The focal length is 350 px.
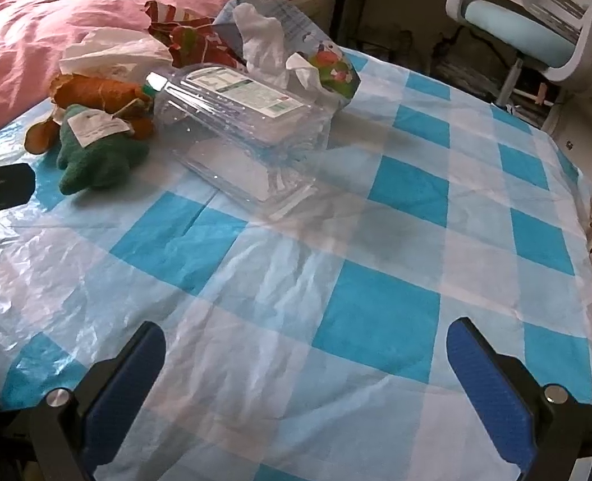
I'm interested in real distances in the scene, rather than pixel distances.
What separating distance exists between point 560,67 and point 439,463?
74.5 cm

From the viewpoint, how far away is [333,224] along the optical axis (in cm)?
19.9

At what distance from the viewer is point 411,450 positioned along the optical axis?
0.381ft

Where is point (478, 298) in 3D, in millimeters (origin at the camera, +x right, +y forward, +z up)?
(103, 174, -34)

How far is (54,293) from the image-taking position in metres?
0.14

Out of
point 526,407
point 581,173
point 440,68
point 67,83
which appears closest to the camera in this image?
point 526,407

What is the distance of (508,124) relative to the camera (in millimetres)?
344

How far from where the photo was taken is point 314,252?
7.20 inches

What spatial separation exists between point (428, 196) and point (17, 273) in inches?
10.36

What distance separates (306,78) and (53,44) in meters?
0.31

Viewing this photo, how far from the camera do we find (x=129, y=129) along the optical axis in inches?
7.75

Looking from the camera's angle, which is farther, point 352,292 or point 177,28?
point 177,28

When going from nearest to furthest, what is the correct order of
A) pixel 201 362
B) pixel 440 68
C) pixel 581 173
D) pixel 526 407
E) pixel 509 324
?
pixel 526 407 < pixel 201 362 < pixel 509 324 < pixel 581 173 < pixel 440 68

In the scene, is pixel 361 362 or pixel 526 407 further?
pixel 361 362

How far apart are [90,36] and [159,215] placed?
190 millimetres

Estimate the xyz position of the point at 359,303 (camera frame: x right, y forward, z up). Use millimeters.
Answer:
(31, 165, -31)

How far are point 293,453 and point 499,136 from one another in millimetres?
358

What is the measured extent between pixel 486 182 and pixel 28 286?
1.075 feet

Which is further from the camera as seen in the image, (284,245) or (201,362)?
(284,245)

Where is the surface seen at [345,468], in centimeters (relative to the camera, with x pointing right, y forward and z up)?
(1.8, 11.0, -8.7)

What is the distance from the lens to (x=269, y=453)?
0.11 meters

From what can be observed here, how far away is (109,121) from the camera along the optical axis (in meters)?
0.19

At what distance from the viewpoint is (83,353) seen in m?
0.12
